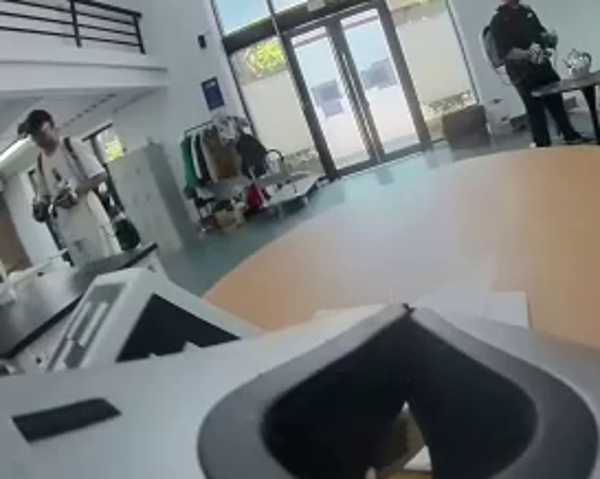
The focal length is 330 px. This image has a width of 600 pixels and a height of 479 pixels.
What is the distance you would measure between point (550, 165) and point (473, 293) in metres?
0.36

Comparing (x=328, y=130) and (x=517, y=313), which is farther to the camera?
(x=328, y=130)

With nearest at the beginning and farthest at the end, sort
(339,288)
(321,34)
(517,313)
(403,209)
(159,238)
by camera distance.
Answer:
(517,313)
(339,288)
(403,209)
(321,34)
(159,238)

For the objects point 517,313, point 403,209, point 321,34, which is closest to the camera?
point 517,313

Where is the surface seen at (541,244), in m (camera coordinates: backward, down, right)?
(-0.344, 0.023, 0.291)

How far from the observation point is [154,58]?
4.27m

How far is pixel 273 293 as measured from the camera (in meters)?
0.60

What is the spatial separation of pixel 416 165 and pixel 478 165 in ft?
10.58

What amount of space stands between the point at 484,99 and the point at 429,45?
3.474ft

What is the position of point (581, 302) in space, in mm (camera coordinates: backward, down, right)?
(-246, 77, 253)

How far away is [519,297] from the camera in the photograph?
0.996ft

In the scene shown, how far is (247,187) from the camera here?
4.51m

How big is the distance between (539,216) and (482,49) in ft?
13.30

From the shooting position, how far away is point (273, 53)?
4252mm

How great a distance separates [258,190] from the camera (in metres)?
4.43

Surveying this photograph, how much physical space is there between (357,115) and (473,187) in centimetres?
405.2

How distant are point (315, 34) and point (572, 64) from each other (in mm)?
3435

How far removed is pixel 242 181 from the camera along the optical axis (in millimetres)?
4565

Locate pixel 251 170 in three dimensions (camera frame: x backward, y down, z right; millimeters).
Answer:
(-4455, -883, -652)

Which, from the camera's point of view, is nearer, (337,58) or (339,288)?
(339,288)

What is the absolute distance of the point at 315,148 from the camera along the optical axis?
4653 mm

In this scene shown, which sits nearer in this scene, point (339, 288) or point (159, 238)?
point (339, 288)

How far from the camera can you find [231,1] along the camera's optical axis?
406.2 centimetres
